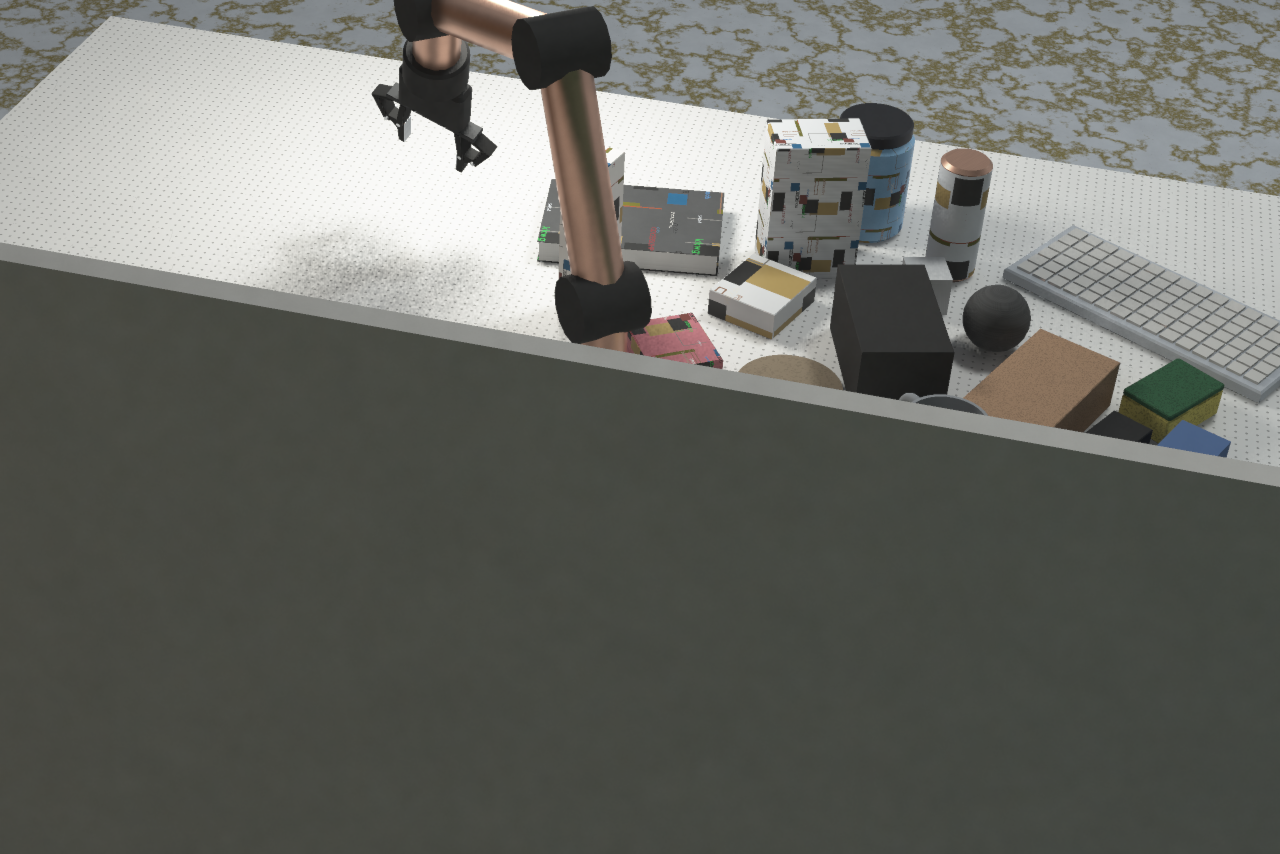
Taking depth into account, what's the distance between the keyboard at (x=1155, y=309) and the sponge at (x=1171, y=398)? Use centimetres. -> 18
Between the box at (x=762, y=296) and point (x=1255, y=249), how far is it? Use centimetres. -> 58
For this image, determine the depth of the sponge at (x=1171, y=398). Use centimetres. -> 182
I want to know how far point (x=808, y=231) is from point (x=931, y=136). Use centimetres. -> 189
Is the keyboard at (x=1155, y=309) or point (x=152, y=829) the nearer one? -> point (x=152, y=829)
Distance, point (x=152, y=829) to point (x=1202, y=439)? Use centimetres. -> 99
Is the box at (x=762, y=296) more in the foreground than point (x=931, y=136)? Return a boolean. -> true
